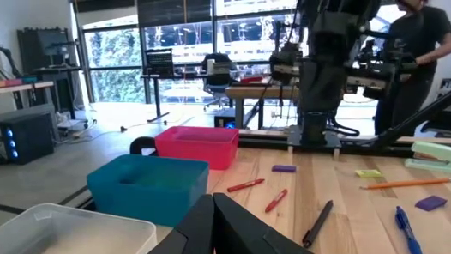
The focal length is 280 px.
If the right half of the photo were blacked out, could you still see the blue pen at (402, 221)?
no
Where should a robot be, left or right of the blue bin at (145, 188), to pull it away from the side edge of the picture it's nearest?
right
